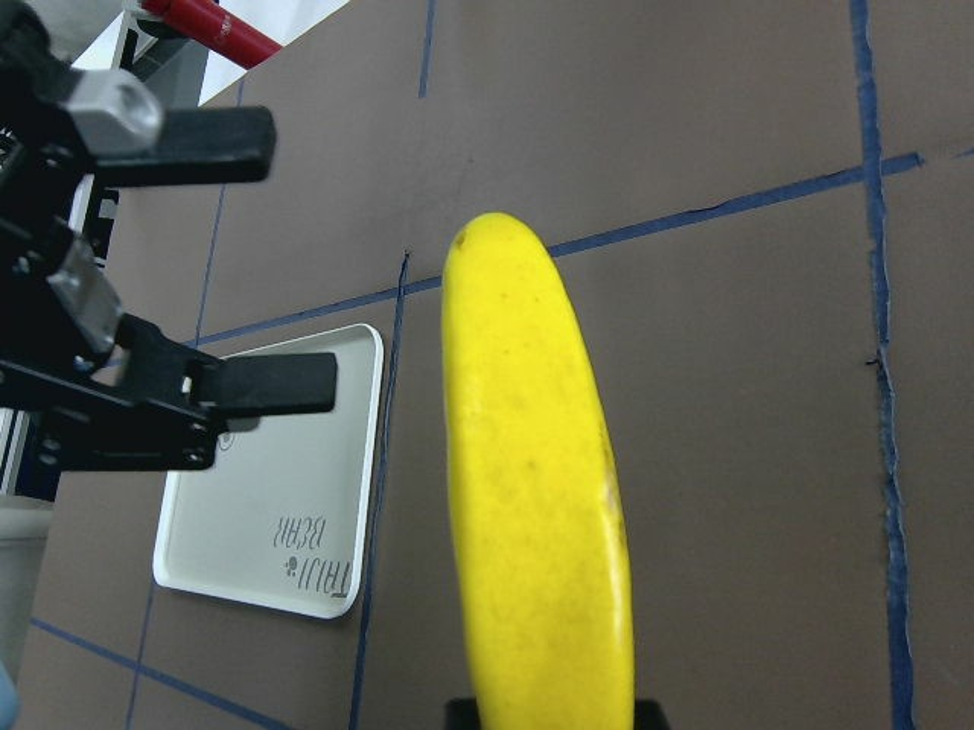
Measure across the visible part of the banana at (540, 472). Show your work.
Real size ~ 3.2 cm
Edge pixels: (450, 483), (613, 465)
Size in the image = sqrt((613 - 450)**2 + (483 - 465)**2) = 164 px
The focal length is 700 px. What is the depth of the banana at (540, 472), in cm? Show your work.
Depth = focal length * real size / size in the image = 700 * 3.2 / 164 = 13.7 cm
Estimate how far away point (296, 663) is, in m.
0.64
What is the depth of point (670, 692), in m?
0.41
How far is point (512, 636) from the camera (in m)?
0.13
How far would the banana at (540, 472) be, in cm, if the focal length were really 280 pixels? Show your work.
Depth = focal length * real size / size in the image = 280 * 3.2 / 164 = 5.5 cm
